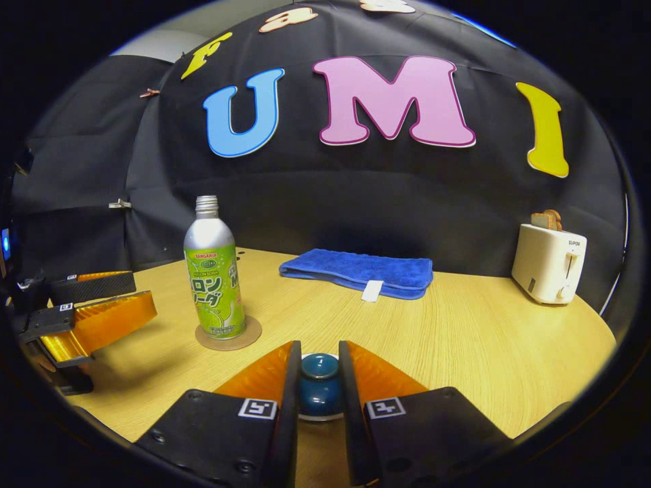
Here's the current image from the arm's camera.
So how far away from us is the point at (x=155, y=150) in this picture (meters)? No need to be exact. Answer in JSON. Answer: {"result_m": 0.73}
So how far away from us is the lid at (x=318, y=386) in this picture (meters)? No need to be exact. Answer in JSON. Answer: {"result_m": 0.09}
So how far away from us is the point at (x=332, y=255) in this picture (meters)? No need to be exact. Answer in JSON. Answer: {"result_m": 0.62}
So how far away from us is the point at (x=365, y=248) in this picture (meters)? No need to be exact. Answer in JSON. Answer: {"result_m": 0.61}
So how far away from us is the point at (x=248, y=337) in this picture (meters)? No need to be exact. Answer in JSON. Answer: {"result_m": 0.25}
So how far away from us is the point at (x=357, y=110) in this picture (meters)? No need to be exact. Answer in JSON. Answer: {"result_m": 0.46}
